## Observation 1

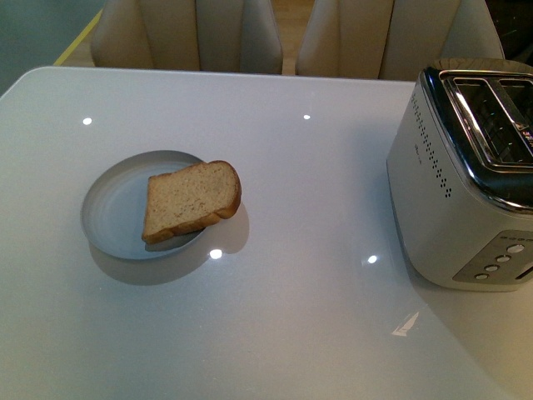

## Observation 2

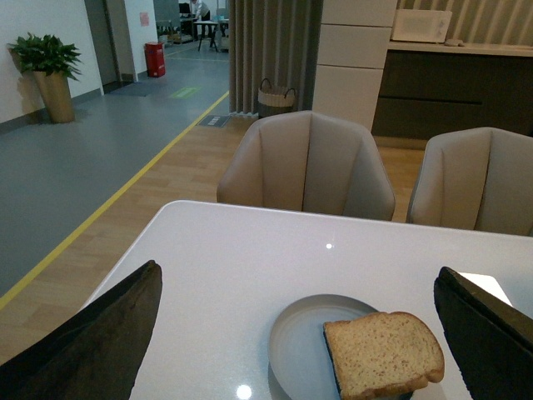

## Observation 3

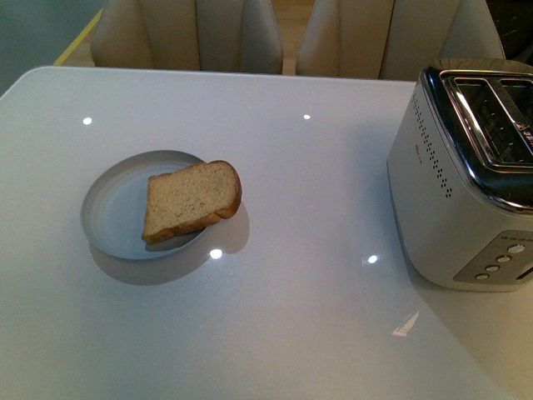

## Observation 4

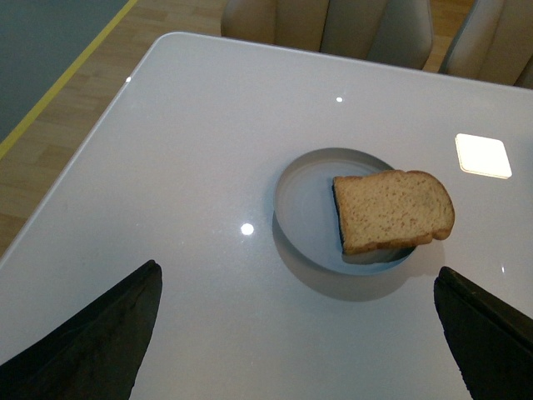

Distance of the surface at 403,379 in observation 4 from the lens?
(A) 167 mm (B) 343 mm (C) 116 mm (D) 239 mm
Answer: B
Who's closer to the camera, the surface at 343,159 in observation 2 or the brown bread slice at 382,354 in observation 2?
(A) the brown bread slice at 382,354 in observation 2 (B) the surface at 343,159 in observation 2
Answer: A
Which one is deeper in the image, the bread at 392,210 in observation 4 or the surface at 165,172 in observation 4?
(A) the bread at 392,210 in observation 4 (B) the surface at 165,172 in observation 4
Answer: B
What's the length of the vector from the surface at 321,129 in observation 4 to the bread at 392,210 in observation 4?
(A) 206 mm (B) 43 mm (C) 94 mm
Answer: A
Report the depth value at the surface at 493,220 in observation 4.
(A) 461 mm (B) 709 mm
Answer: A
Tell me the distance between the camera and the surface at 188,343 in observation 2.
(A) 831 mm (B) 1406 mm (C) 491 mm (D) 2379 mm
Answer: C
